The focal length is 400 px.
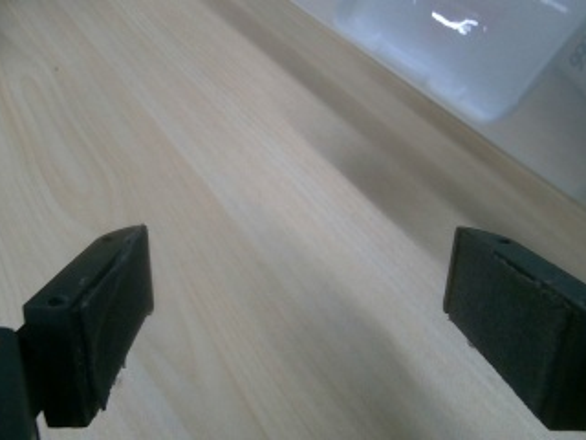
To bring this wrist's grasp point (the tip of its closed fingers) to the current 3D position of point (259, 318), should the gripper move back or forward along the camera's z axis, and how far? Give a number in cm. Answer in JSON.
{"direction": "forward", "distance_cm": 3.8}

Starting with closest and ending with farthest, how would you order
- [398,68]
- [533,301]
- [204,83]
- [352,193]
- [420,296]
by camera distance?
1. [533,301]
2. [398,68]
3. [420,296]
4. [352,193]
5. [204,83]

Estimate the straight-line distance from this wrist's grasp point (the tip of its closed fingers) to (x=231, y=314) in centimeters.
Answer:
5.5

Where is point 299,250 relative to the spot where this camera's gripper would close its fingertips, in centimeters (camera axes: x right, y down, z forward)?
(0.3, 0.6, 4.8)

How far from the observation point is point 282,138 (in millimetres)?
185

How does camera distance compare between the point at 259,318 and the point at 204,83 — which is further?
the point at 204,83

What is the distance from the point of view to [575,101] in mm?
181

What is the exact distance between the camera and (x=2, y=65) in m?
0.227

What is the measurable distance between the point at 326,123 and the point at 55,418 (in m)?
0.155

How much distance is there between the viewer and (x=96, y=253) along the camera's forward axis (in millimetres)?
80

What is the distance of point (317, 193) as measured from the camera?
17.1 centimetres

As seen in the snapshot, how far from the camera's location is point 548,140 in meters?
0.174

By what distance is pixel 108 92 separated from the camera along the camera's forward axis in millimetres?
209

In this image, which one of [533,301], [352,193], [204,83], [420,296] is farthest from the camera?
[204,83]

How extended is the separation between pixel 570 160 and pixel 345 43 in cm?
11.5

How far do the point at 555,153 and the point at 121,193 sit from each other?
18.8cm

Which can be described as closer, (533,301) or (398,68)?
(533,301)

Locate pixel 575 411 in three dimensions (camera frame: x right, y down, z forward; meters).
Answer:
(0.049, 0.033, 0.073)

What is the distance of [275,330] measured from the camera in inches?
5.83

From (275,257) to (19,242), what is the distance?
11.9cm

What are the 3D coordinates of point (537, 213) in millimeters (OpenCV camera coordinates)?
(93, -2, 160)

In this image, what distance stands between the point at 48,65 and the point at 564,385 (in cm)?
27.2

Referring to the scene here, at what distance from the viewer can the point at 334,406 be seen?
0.136 meters

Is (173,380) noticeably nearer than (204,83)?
Yes

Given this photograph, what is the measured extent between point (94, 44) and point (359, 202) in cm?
18.5

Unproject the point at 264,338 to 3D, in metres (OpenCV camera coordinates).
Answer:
(-0.011, 0.044, 0.147)

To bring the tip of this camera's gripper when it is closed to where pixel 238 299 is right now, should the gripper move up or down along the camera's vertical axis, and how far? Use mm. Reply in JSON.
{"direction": "down", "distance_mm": 25}
